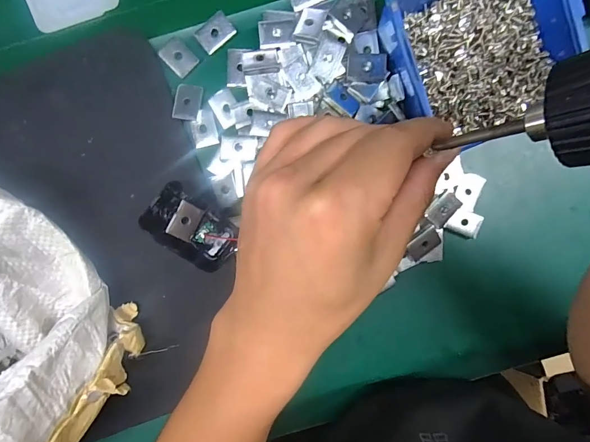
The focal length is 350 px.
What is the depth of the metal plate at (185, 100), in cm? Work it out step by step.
Endpoints: (191, 84), (184, 120)
Real span ≈ 2.9 cm
Span in the image = √((191 - 184)² + (120 - 84)²) = 37 px
Distance from the camera = focal length · real span / span in the image = 350 · 2.9 / 37 = 27.4 cm
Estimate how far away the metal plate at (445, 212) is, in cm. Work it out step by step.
Endpoints: (454, 194), (429, 223)
Real span ≈ 3.0 cm
Span in the image = √((454 - 429)² + (223 - 194)²) = 38 px
Distance from the camera = focal length · real span / span in the image = 350 · 3.0 / 38 = 27.6 cm
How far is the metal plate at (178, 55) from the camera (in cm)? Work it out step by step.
Endpoints: (165, 43), (191, 71)
Real span ≈ 3.0 cm
Span in the image = √((191 - 165)² + (71 - 43)²) = 38 px
Distance from the camera = focal length · real span / span in the image = 350 · 3.0 / 38 = 27.6 cm
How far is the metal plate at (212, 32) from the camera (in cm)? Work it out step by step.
Endpoints: (200, 45), (229, 21)
Real span ≈ 2.9 cm
Span in the image = √((229 - 200)² + (45 - 21)²) = 38 px
Distance from the camera = focal length · real span / span in the image = 350 · 2.9 / 38 = 26.7 cm
